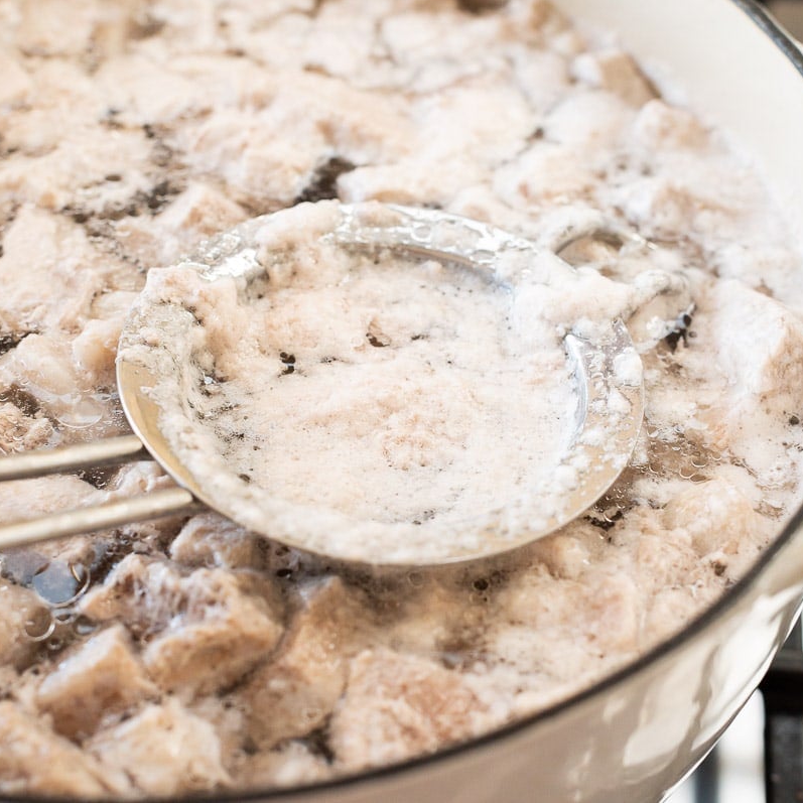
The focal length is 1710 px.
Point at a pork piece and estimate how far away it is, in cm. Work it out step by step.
Location: (187, 621)
Endpoints: (93, 589), (267, 652)
Span in the image = sqrt((267 - 93)^2 + (652 - 589)^2) = 185 px
Actual span ≈ 3.8 cm
Distance from the camera = focal length * actual span / span in the image = 1710 * 3.8 / 185 = 35.1 cm
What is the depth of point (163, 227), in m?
0.452
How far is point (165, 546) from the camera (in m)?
0.373
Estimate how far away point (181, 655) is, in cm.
34.4
